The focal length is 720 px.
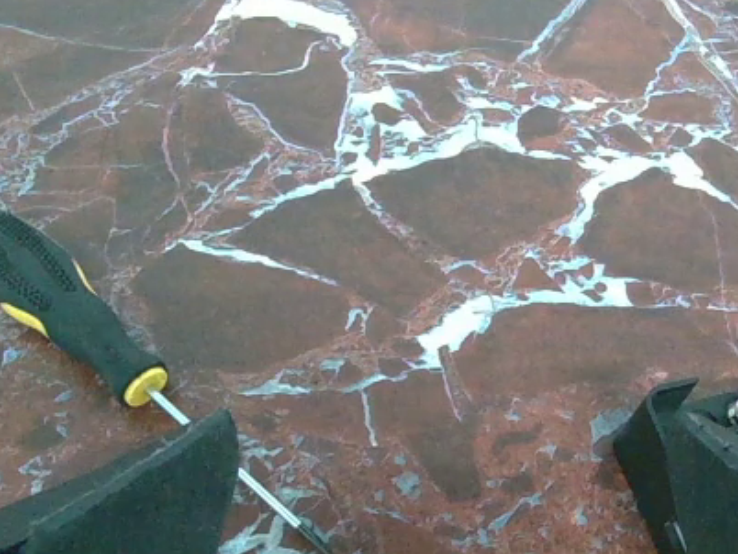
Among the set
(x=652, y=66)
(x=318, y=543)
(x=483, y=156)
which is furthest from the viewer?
(x=652, y=66)

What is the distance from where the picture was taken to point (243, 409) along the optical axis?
0.23 meters

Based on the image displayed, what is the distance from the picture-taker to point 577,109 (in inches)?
12.59

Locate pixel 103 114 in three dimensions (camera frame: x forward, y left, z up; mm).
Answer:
(305, 105, 64)

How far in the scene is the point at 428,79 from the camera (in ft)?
1.07

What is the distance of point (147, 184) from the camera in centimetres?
28.4

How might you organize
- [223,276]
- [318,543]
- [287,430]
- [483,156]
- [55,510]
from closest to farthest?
[55,510], [318,543], [287,430], [223,276], [483,156]

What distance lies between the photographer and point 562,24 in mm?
355

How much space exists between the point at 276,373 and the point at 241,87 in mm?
139

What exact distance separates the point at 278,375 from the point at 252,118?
121 mm

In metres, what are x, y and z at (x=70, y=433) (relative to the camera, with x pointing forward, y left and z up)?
(0.224, 0.089, -0.048)

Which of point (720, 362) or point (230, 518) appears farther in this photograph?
point (720, 362)

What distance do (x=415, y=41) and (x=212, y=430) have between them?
0.25 metres

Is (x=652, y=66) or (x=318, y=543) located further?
(x=652, y=66)

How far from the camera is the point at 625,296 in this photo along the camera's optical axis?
0.851ft

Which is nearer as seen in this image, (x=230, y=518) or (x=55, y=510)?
(x=55, y=510)

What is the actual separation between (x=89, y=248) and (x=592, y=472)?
0.19 m

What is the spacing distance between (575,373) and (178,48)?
0.22 meters

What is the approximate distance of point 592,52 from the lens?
0.34 m

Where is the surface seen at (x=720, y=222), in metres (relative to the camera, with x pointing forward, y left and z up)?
(0.283, -0.144, 0.023)

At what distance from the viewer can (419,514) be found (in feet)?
0.69

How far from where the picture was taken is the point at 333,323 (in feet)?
0.82

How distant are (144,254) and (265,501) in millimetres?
103
